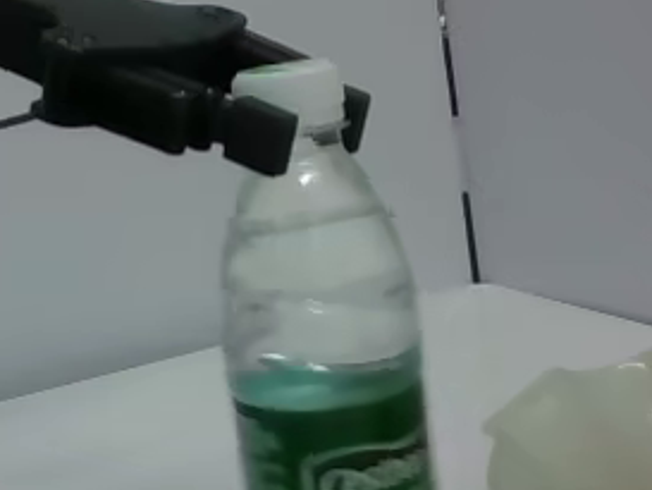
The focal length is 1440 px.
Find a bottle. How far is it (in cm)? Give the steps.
Pixel: (321, 328)
Edge pixels: (231, 380), (421, 362)
Size in pixels = √((421 - 231)² + (380 - 362)²) = 191 px
True size ≈ 6.0 cm
Distance = focal length × true size / size in pixels = 1440 × 6.0 / 191 = 45.2 cm
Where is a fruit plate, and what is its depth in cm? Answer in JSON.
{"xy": [593, 445], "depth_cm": 57.0}
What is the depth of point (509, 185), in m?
0.95
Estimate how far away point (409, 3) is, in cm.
97.0
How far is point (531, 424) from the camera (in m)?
0.56
